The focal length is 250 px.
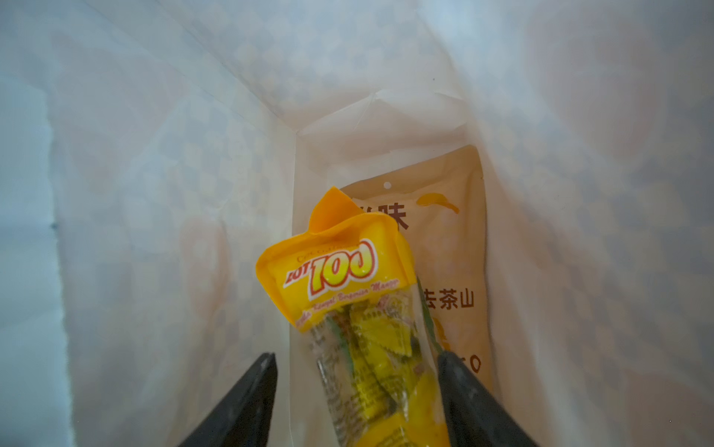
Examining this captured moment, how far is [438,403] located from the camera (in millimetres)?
141

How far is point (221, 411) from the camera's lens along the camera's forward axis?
0.07 m

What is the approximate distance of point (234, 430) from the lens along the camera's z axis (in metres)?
0.07

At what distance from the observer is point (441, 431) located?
0.14 metres

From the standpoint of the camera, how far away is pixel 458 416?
3.08 inches
